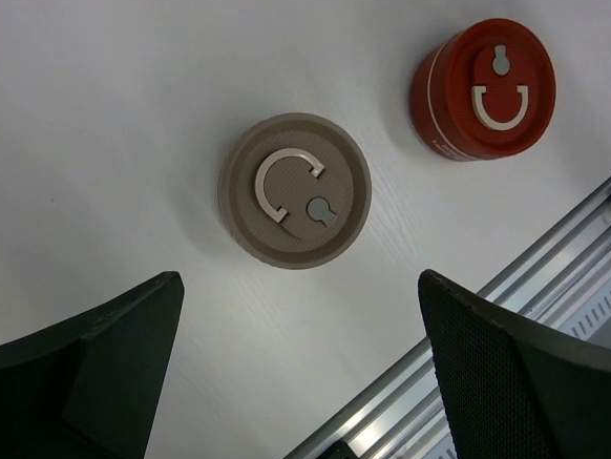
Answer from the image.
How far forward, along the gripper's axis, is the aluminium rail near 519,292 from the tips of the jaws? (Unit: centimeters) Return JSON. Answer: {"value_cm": 15}
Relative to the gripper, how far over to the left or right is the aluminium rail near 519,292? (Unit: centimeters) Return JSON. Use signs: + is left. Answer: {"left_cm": -24}
